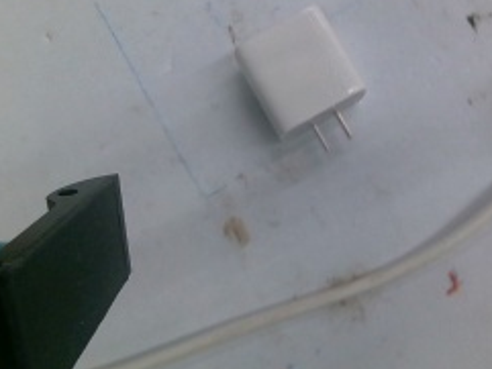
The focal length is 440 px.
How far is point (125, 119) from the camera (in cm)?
24.0
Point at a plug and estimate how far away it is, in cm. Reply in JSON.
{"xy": [301, 72], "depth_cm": 20.8}
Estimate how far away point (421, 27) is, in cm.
23.1
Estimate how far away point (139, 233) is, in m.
0.234
